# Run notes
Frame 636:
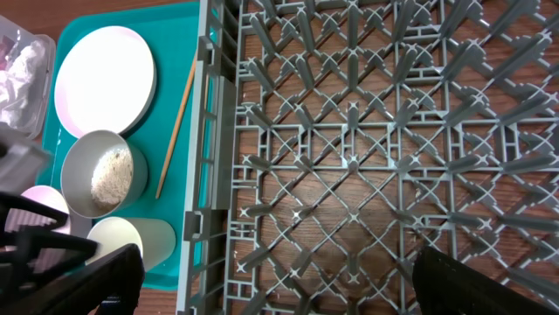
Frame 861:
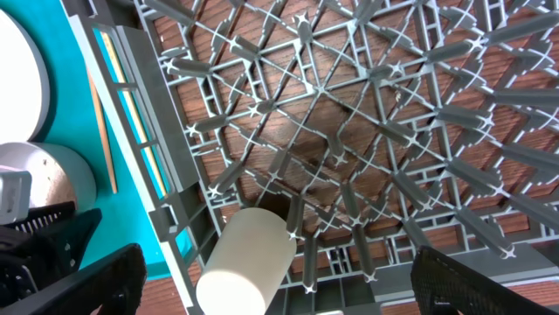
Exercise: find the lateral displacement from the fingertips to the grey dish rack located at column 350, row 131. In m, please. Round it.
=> right: 0.07
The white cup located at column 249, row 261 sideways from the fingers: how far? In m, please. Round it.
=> left: 0.02
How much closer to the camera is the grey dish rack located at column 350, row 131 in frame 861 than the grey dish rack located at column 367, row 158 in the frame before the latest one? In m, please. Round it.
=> 0.04
